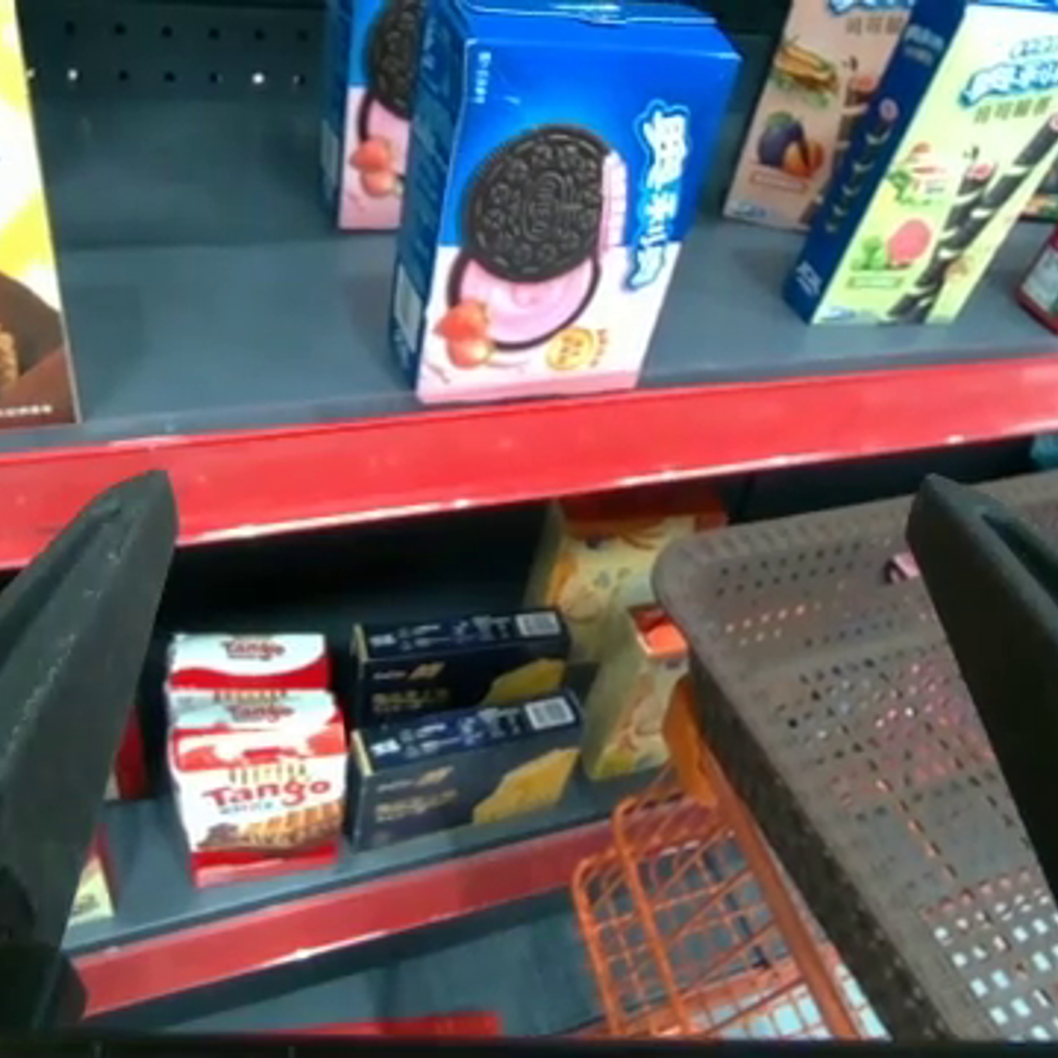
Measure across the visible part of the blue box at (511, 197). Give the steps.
Real size: about 10.5 cm
Opposite edges: (411, 186), (691, 219)
Size in the image = sqrt((691 - 411)^2 + (219 - 186)^2) = 282 px
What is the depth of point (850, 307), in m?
0.476
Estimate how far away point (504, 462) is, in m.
0.408
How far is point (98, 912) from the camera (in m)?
0.626
